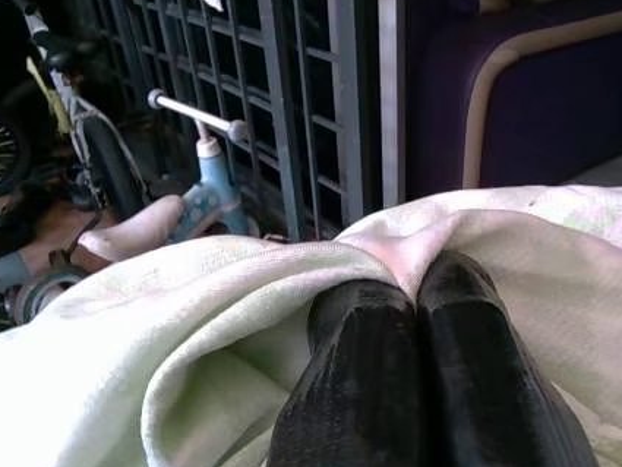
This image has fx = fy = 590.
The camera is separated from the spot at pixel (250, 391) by 3.5 in.
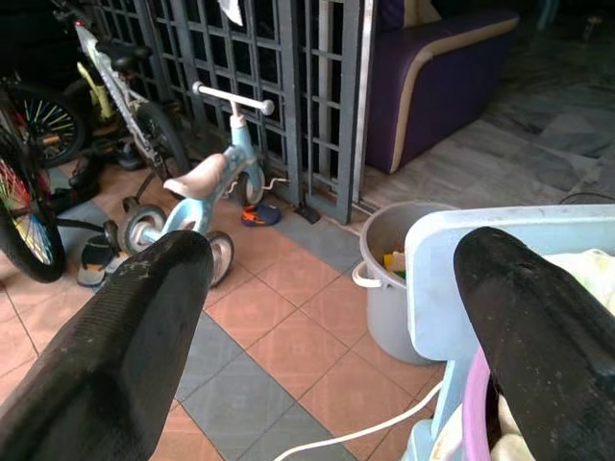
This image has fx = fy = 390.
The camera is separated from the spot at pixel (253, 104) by 46.1 in.
